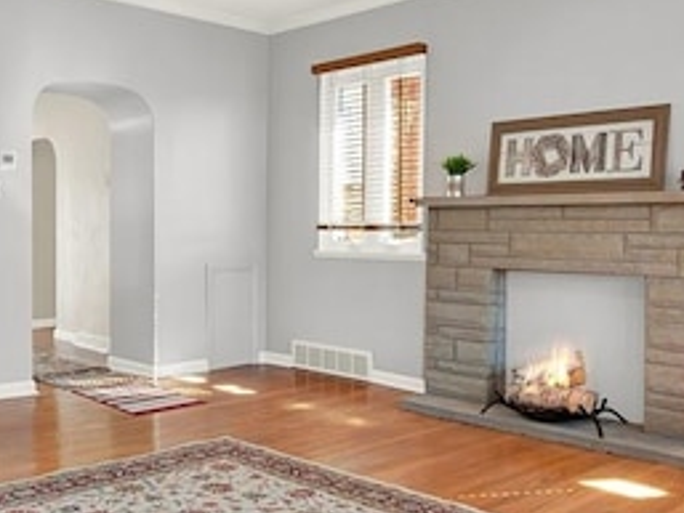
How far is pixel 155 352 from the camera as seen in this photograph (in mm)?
6297

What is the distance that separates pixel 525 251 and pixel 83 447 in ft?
9.09

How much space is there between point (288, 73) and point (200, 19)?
2.76 ft

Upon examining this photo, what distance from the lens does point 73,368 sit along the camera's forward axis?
6556mm

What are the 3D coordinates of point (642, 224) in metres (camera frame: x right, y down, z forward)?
(1.60, -0.18, 4.55)

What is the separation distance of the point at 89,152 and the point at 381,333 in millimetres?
3713

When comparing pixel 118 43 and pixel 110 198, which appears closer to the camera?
pixel 118 43

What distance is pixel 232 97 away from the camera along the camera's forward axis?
22.1 feet

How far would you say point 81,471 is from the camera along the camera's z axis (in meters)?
3.85

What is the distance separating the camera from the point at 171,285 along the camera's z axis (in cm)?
638

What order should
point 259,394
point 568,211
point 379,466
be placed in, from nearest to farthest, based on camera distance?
point 379,466 < point 568,211 < point 259,394

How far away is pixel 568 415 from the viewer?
480 centimetres

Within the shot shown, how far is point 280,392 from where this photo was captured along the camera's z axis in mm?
5839

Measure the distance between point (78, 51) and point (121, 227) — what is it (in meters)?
1.54

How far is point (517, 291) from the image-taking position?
5.29m

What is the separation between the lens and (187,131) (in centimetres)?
643

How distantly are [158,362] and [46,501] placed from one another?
2.89 m

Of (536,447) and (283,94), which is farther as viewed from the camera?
(283,94)

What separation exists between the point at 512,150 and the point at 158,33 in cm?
282

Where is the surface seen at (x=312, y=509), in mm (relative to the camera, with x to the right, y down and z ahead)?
(-131, 1040, 3438)

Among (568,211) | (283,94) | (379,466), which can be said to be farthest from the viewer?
(283,94)

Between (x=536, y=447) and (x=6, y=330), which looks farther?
(x=6, y=330)

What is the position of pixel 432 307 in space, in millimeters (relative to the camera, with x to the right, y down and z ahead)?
(585, 330, 5560)
